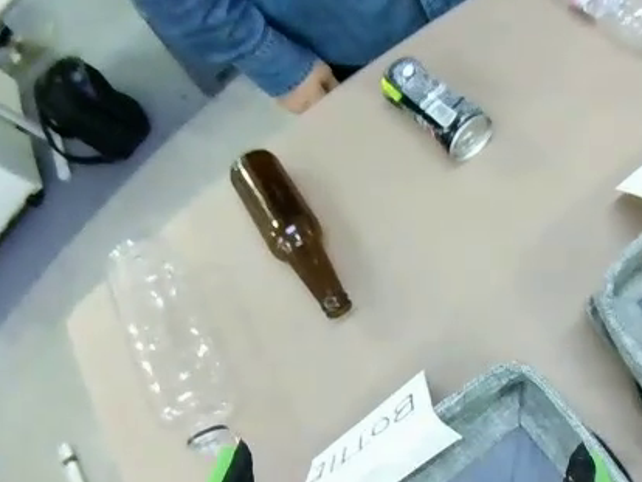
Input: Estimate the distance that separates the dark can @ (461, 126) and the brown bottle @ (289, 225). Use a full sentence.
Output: Between the dark can @ (461, 126) and the brown bottle @ (289, 225), the distance is 7.1 in.
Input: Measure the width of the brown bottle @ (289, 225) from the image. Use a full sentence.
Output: A gripper closing on the brown bottle @ (289, 225) needs an opening of about 2.0 in.
